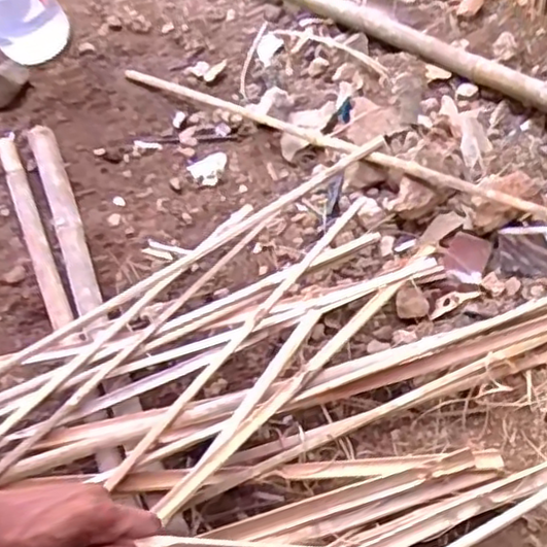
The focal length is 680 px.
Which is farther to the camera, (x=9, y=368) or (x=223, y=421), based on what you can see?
(x=9, y=368)

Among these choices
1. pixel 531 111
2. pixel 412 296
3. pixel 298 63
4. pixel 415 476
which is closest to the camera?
pixel 415 476

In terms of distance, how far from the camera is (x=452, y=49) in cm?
116.8

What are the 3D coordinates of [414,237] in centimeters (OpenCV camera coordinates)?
(21.7, -5.3, 105.7)

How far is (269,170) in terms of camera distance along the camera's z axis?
4.059ft

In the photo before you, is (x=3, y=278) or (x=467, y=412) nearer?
(x=467, y=412)

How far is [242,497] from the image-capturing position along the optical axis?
861 mm

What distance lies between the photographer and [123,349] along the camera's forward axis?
1.00 meters

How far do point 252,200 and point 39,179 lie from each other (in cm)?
37.9

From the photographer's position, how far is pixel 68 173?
1335 mm

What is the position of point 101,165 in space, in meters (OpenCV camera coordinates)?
(-0.291, -0.176, 1.334)

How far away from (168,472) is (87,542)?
0.37 m

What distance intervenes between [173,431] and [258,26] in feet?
2.89

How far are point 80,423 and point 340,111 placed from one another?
2.145ft

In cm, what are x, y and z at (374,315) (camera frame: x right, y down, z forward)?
(14.5, 6.2, 97.8)

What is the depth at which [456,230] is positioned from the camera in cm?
102.4

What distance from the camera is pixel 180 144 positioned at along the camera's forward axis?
1.33 m

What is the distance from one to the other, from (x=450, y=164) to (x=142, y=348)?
533 mm

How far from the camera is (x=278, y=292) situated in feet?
3.31

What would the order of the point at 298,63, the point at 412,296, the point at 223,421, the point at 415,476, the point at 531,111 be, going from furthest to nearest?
the point at 298,63 > the point at 531,111 > the point at 412,296 > the point at 223,421 > the point at 415,476

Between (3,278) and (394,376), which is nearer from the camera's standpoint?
(394,376)

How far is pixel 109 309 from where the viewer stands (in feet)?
3.38

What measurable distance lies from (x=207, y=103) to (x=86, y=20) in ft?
1.38
